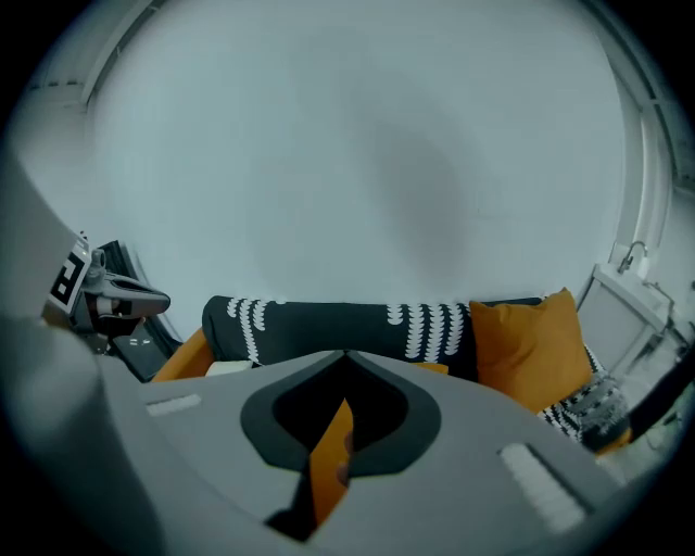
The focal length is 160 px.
Input: What is the distance between the camera and the surface at (345, 167) (cm)?
Output: 38.2 centimeters
Input: Can you tell how far the surface at (328, 327) is from the camera (cm)?
Output: 51.4 centimeters
Input: Along the viewing direction, how far away is the surface at (275, 172) (cm)?
Output: 40.0 centimeters
Input: I need to know if the surface at (361, 184) is closer than 20 centimeters to the camera. Write 1 for yes and 0 for no.
Output: 0
Input: How far off is the surface at (349, 165) from whoever took this picture (cm)?
Output: 37.9 centimeters
Input: Looking at this photo, is the surface at (493, 276) farther from the camera than the surface at (446, 180)? Write 1 for yes and 0 for no.
Output: 1
Input: How far are the surface at (275, 172) and the surface at (349, 165) from each other (cm)?
Output: 20.8 centimeters
